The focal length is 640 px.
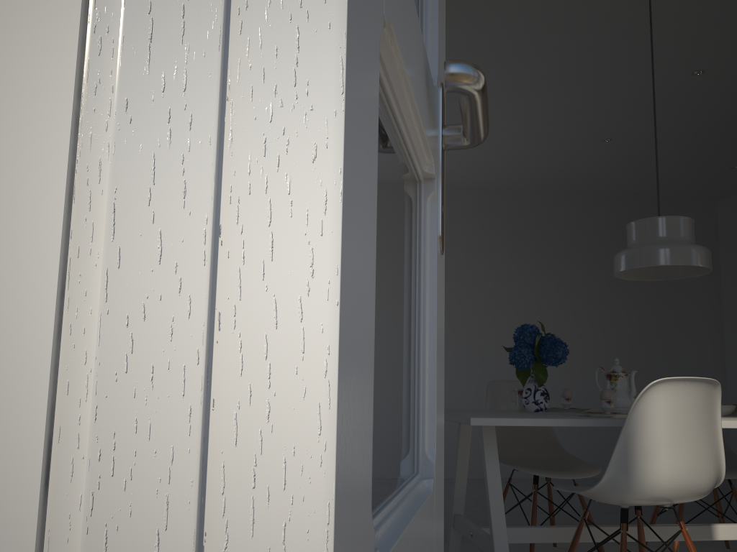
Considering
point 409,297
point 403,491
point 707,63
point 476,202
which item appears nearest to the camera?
point 403,491

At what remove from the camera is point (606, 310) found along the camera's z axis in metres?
5.81

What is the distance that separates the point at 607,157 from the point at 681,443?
3.59 meters

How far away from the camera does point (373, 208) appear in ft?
1.22

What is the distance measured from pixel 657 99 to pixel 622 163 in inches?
46.0

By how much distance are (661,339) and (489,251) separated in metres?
1.79

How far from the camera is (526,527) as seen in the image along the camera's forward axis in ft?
8.03

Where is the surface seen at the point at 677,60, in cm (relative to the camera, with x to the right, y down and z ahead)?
(170, -133, 351)

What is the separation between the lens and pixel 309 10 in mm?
184

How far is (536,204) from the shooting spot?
5849 mm

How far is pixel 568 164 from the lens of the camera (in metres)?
5.18

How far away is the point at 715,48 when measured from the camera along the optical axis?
11.1 feet

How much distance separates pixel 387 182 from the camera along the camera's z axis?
567cm

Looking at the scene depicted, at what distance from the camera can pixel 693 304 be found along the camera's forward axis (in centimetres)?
594

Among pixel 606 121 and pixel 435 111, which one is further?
pixel 606 121

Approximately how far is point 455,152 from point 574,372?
2267 millimetres

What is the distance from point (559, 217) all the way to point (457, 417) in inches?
161

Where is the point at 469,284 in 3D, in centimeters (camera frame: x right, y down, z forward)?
(90, -14, 566)

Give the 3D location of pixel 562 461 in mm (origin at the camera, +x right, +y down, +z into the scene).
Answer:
(915, 760, 3009)

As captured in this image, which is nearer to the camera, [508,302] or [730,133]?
[730,133]

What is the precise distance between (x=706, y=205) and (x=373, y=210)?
663cm

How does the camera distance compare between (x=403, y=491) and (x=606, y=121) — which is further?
(x=606, y=121)

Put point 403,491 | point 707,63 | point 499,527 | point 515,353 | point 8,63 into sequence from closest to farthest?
1. point 8,63
2. point 403,491
3. point 499,527
4. point 515,353
5. point 707,63
